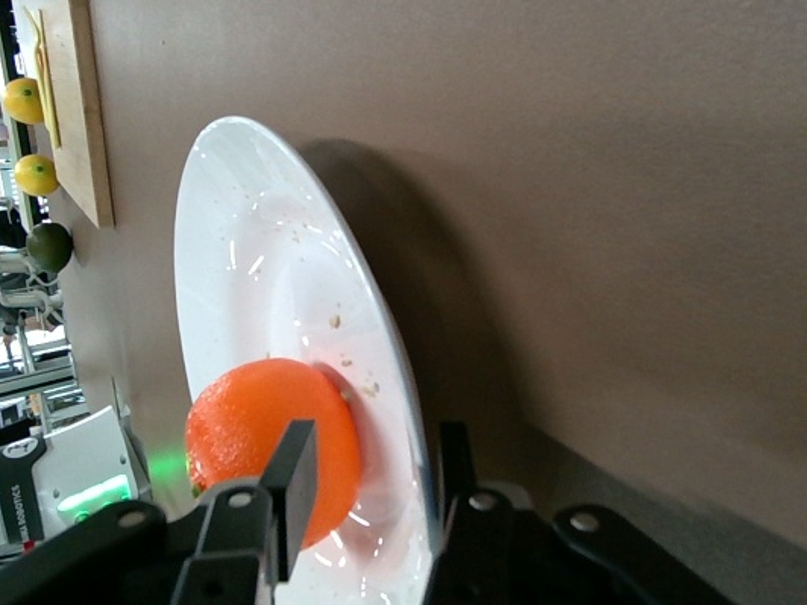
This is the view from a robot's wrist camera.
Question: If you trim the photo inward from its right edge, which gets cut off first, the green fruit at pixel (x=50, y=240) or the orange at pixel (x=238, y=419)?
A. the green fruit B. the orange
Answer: B.

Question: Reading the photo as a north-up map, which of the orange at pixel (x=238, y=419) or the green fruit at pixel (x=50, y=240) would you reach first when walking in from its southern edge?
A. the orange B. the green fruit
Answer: A.

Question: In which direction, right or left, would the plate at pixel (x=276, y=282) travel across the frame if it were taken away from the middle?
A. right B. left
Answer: B.

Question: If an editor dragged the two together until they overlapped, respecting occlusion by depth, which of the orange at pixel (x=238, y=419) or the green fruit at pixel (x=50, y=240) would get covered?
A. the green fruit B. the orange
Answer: A.

